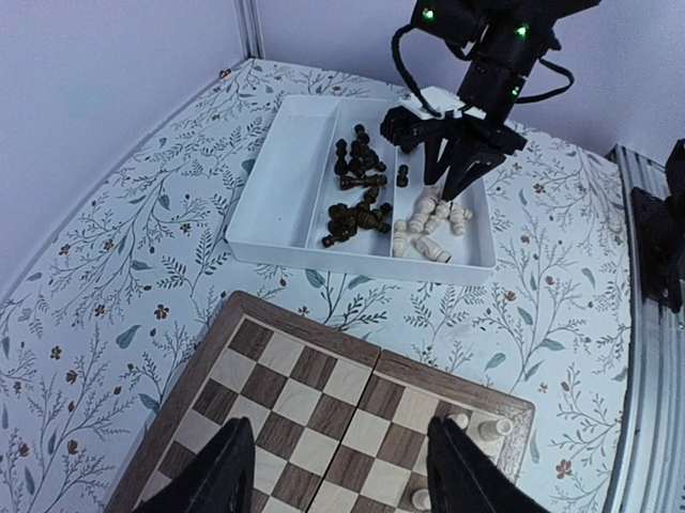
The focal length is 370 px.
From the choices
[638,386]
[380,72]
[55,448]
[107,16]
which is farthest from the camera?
[380,72]

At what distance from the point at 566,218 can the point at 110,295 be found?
21.67 inches

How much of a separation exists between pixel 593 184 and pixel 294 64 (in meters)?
0.55

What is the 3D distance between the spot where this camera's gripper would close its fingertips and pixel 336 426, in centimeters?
18.1

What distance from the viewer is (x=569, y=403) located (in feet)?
0.90

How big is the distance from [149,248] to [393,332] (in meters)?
0.28

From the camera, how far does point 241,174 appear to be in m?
0.45

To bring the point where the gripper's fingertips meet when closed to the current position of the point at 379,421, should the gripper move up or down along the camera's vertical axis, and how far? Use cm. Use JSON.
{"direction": "down", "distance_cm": 7.8}

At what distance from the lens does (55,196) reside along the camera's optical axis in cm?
40.0

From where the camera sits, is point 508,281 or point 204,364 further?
point 508,281

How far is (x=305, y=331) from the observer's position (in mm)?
301

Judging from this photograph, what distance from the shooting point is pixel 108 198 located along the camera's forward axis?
0.43m

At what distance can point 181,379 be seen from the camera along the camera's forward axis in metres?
0.28

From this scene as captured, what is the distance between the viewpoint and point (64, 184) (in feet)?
1.34

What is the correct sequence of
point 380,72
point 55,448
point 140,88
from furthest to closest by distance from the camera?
1. point 380,72
2. point 140,88
3. point 55,448

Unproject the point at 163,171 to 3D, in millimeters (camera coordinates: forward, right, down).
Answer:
(456, -242, -110)

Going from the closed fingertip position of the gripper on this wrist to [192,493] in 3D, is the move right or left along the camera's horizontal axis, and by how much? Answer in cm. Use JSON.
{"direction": "left", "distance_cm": 2.9}

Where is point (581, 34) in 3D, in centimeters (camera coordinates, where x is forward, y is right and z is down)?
(40.4, 37.0, -33.1)

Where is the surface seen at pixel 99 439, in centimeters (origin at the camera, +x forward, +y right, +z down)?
(26.0, -22.5, 17.7)

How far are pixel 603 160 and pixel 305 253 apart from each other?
19.54 inches

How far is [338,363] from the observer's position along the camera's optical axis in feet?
0.93

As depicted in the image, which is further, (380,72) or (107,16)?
(380,72)

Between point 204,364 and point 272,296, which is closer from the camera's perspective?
point 204,364

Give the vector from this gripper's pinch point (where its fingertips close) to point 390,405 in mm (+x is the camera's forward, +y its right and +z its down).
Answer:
(170, 39, 68)

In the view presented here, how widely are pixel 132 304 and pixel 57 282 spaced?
0.424 feet

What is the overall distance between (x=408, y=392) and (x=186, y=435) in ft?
0.59

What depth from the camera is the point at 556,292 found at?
13.50 inches
